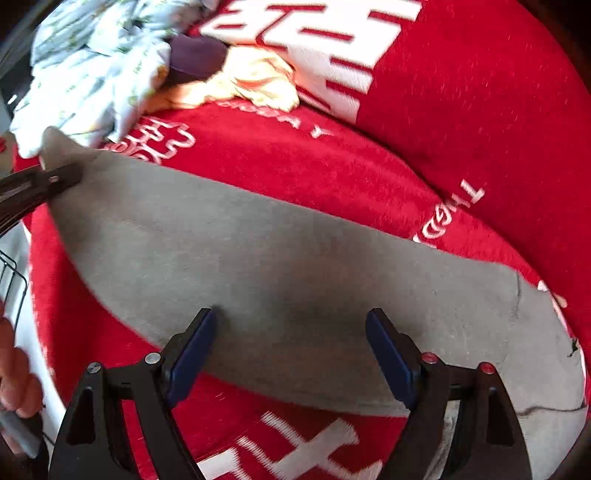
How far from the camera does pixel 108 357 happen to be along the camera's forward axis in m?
0.114

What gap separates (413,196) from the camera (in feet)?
0.773

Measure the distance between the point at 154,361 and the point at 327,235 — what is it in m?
0.131

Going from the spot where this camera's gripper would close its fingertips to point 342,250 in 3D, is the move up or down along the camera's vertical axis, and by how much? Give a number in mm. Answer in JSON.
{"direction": "up", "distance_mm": 38}

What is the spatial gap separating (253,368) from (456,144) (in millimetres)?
289

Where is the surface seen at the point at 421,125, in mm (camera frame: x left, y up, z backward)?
(-150, 145, -197)

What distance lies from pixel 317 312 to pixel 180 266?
0.300 ft

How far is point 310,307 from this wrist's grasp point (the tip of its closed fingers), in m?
0.013

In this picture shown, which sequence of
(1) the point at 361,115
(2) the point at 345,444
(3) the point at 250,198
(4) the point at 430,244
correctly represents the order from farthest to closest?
(1) the point at 361,115
(4) the point at 430,244
(3) the point at 250,198
(2) the point at 345,444

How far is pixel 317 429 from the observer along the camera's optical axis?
0.110 m

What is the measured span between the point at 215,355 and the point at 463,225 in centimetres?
29.9

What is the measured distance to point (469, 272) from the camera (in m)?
0.160

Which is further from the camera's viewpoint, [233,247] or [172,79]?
[172,79]

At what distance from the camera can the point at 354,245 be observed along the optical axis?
0.158m

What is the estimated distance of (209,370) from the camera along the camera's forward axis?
0.113 m

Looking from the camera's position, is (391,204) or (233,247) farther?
(391,204)

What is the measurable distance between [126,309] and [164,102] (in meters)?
0.351

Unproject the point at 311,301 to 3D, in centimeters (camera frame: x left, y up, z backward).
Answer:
(-1.4, -3.0, -13.6)

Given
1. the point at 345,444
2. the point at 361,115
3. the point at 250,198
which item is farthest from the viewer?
the point at 361,115

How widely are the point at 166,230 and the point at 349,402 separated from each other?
0.165 m

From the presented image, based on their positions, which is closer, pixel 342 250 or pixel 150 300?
pixel 150 300

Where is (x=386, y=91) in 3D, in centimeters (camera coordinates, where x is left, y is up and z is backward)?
(-11.0, 18.2, -19.3)

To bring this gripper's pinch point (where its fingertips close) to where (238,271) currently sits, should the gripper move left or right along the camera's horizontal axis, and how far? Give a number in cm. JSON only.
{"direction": "left", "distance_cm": 3.3}

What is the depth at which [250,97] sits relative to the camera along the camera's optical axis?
0.301m

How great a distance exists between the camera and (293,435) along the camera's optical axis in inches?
4.29

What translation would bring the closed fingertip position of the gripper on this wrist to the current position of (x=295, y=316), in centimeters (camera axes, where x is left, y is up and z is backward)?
(-0.2, -0.1, -0.2)

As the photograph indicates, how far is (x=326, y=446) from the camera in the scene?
0.101 m
